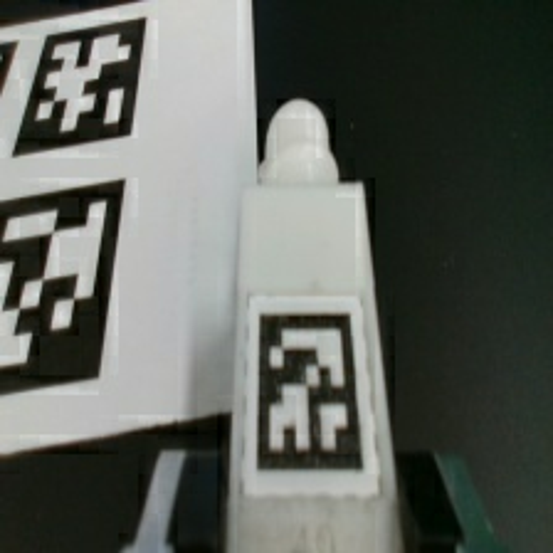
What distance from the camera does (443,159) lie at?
0.469 feet

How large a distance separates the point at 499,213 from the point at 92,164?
14.9cm

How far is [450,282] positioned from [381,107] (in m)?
0.052

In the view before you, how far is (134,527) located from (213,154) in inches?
3.16

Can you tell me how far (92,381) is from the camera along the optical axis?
0.384 ft

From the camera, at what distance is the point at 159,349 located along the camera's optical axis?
120 millimetres

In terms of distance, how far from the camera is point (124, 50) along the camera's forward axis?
178 millimetres

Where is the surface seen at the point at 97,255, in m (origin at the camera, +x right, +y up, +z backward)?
(-0.063, 0.003, -0.135)

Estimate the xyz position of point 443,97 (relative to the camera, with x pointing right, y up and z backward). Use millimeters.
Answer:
(65, 39, -155)

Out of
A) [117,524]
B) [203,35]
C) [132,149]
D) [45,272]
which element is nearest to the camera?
[117,524]

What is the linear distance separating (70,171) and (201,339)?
7.3 centimetres

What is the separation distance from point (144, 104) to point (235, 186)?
0.050 m

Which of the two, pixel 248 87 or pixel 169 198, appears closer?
pixel 169 198

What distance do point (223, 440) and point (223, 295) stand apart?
0.029m

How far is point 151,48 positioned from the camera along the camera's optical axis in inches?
7.01

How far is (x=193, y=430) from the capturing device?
0.109m

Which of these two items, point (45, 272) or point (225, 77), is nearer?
point (45, 272)

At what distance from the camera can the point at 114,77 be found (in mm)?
171

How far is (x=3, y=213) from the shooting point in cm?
14.5

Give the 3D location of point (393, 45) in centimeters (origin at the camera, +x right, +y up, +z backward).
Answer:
(4.9, 5.5, -16.9)

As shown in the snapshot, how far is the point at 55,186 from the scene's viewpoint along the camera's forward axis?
0.148m

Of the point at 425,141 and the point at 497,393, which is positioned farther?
the point at 425,141

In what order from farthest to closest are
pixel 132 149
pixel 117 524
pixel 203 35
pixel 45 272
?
pixel 203 35
pixel 132 149
pixel 45 272
pixel 117 524
